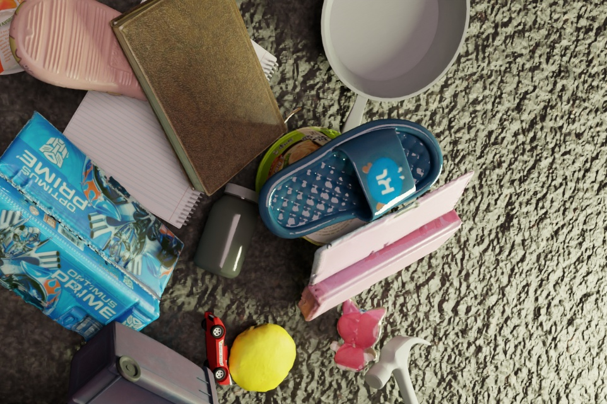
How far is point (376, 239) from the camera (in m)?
0.710
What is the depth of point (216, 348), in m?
0.717
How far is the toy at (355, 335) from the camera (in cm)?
79.5
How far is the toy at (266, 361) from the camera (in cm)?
75.1
